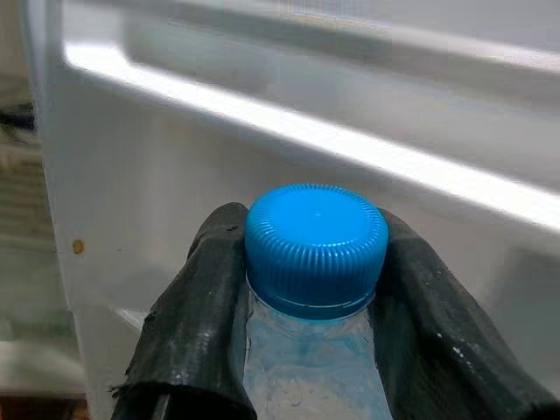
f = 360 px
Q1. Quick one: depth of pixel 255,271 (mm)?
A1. Roughly 71 millimetres.

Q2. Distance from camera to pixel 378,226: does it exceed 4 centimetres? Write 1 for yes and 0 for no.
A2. 1

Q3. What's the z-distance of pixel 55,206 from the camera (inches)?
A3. Roughly 10.8 inches.

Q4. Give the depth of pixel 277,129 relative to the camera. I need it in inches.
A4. Roughly 6.3 inches.

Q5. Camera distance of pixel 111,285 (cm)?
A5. Roughly 32.4 centimetres.

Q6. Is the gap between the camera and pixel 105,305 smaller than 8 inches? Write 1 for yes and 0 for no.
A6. 0

